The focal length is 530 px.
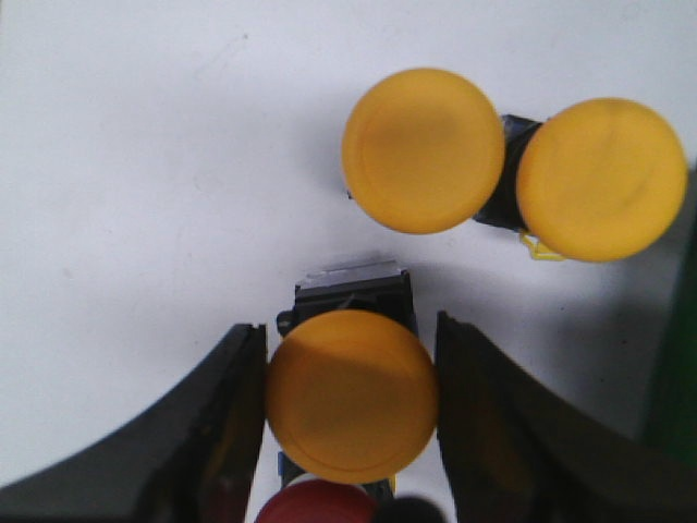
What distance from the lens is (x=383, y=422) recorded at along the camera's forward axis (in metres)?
0.12

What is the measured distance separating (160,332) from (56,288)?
0.04 metres

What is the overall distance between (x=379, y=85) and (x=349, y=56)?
0.08m

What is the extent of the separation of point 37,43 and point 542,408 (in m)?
0.21

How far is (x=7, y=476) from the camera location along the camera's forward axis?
218mm

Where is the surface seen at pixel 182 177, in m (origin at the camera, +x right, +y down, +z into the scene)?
(-0.063, -0.023, 0.201)

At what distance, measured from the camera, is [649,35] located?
18.9 centimetres

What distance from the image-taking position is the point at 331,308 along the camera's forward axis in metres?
0.16

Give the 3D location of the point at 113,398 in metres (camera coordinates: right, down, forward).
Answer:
(-0.093, 0.064, 0.213)

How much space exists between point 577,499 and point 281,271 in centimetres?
15.3

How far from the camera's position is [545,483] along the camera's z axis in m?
0.07

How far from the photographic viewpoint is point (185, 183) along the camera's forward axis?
20.1 centimetres

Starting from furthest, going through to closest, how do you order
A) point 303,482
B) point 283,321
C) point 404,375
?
point 283,321 > point 303,482 > point 404,375

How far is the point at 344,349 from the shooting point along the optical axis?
117 mm

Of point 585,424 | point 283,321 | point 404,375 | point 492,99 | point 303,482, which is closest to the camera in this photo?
point 585,424

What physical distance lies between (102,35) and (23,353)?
4.97 inches

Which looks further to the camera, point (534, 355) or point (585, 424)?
point (534, 355)

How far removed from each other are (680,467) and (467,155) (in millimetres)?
75

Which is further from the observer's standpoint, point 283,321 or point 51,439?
point 51,439

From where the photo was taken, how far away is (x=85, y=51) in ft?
0.65

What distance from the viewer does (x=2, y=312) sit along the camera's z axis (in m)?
0.21

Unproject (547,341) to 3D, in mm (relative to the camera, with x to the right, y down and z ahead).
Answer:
(75, 40, 204)
